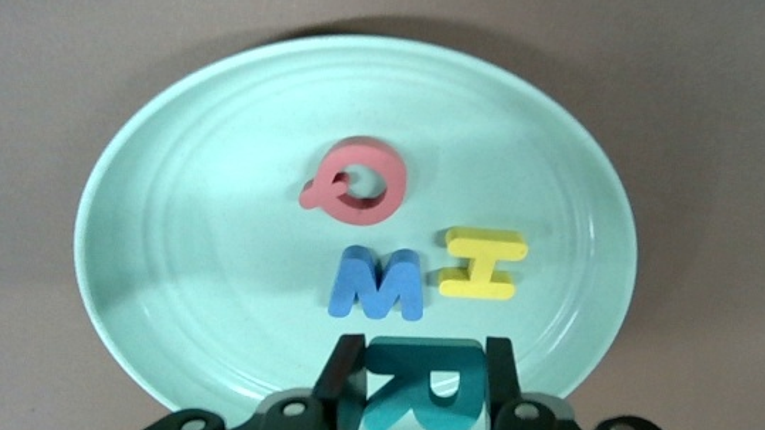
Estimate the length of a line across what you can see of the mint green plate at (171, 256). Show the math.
Physical span ≈ 18.4 cm
Edge pixels: (74, 248), (627, 201)
Apparent span = sqrt((627 - 74)^2 + (248 - 201)^2) = 555 px
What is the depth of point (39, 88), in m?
0.18
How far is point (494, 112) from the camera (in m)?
0.19
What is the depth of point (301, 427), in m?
0.11
